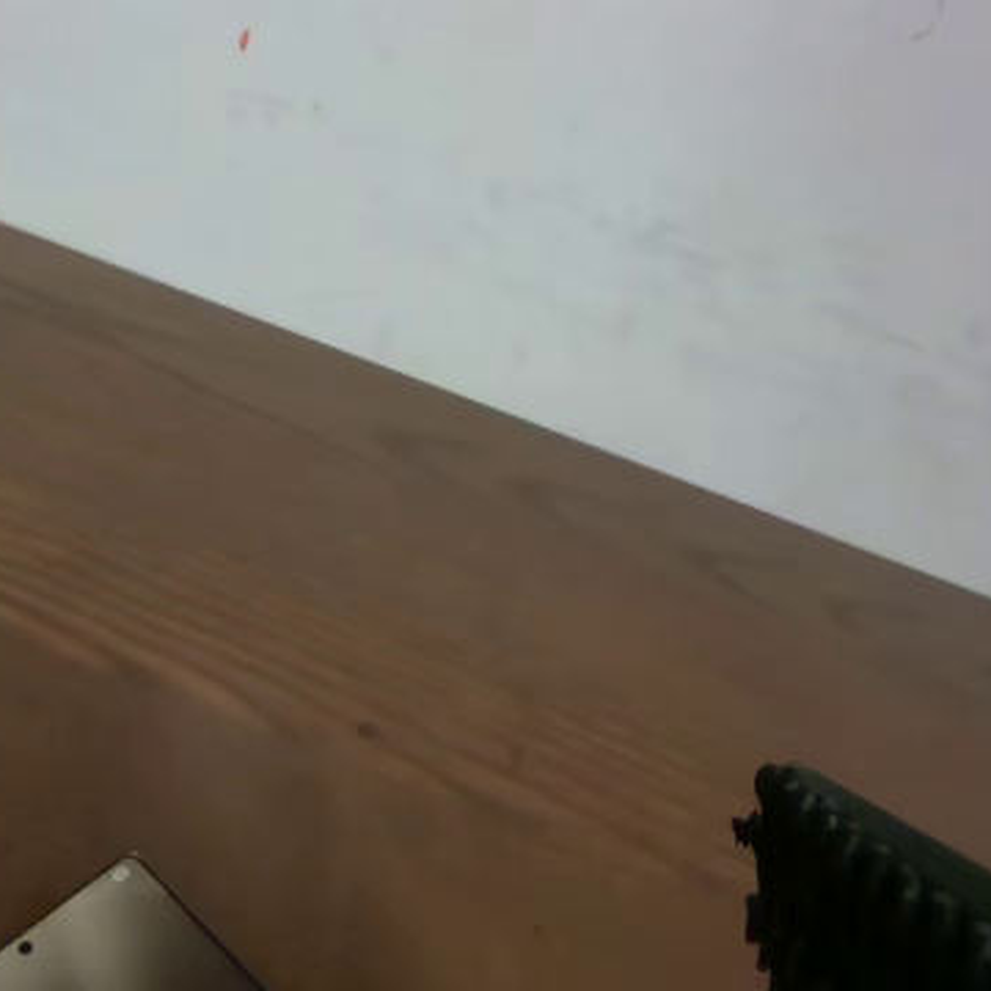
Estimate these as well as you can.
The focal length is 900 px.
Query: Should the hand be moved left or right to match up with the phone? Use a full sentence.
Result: Measured against the claw, the phone lies left.
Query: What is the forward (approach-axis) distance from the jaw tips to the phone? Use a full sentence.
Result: For the fingertips to be even with the phone, the arm must advance 0.093 m.
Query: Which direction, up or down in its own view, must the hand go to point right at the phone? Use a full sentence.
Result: For pointing at the phone, the required shift in the wrist image is down.
